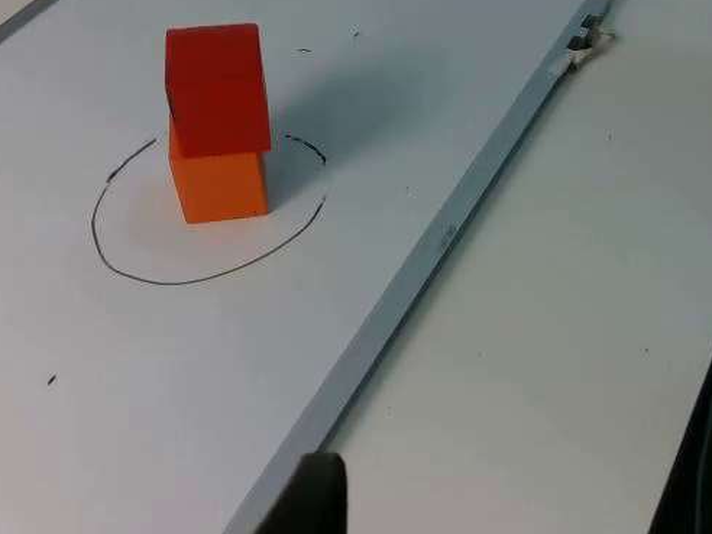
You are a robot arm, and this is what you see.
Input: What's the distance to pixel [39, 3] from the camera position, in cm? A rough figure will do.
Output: 69 cm.
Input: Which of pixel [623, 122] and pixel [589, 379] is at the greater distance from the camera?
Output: Pixel [623, 122].
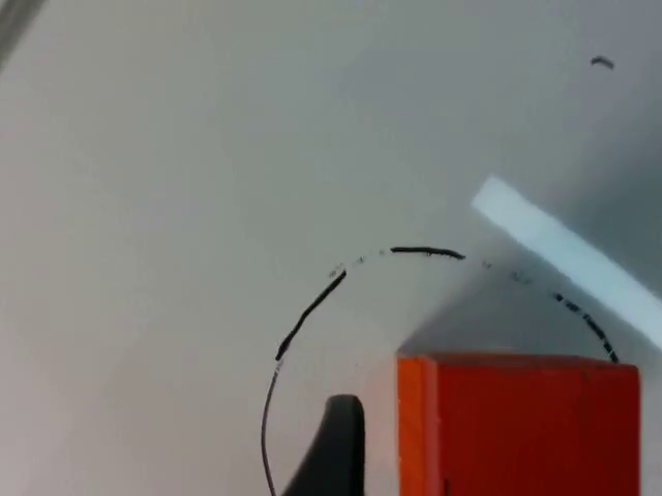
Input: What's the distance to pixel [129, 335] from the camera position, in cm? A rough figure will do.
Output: 27 cm.
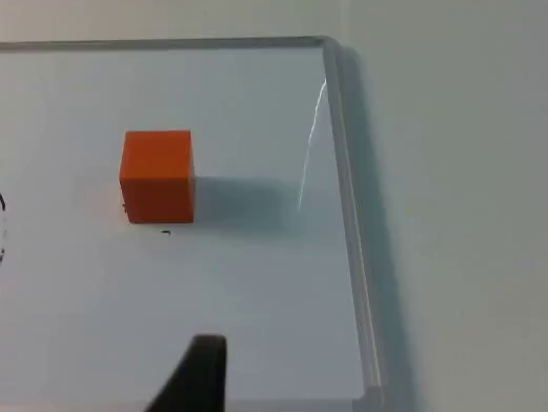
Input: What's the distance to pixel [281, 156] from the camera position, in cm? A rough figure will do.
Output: 53 cm.
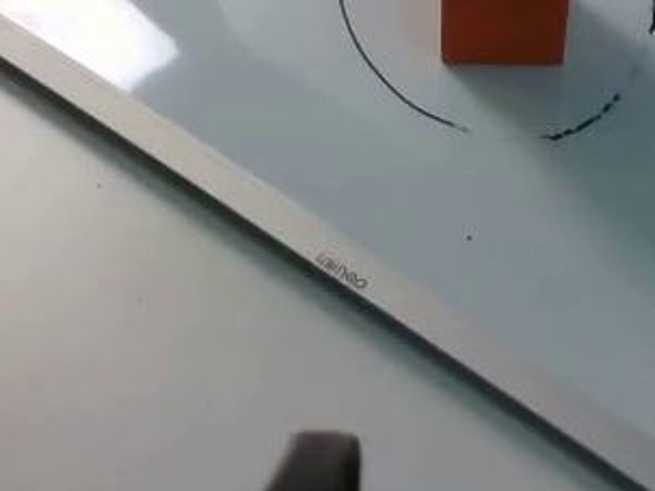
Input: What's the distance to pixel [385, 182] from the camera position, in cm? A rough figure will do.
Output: 49 cm.
